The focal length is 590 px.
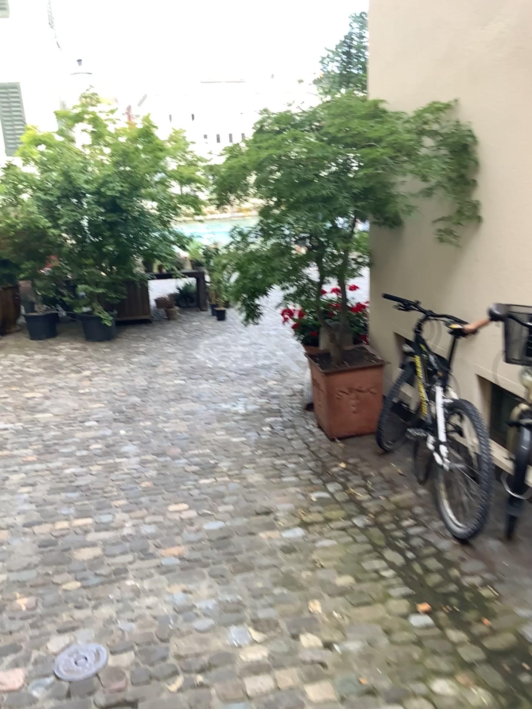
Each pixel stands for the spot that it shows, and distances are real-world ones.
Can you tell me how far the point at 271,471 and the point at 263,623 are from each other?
1.48 m

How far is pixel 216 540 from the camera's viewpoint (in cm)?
294

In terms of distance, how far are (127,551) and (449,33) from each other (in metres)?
3.28

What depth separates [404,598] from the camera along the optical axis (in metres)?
2.43

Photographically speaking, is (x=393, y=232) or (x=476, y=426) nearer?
(x=476, y=426)

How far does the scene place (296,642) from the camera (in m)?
2.19

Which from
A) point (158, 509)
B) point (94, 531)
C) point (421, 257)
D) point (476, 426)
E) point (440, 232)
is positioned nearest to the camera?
point (476, 426)

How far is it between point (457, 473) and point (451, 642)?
92cm

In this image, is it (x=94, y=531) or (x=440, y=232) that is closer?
(x=94, y=531)

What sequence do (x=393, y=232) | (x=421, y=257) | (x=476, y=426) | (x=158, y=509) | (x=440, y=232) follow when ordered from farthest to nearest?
(x=393, y=232), (x=421, y=257), (x=440, y=232), (x=158, y=509), (x=476, y=426)

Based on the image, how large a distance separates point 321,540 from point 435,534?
555 mm

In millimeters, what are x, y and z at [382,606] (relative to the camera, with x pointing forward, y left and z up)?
(2383, -475, -1051)

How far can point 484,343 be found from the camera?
11.0 feet

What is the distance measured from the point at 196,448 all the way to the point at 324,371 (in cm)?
107

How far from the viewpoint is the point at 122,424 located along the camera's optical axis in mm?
4777

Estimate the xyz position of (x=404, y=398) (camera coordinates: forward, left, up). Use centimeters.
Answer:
(394, -93, -35)

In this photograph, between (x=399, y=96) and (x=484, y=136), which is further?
(x=399, y=96)

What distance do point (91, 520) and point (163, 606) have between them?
0.92m

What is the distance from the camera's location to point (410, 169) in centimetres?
322

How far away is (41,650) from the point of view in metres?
2.18

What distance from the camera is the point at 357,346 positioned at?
4.60m

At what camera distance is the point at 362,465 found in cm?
377

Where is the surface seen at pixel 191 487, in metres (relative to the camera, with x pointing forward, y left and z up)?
(3.55, 0.44, -0.85)
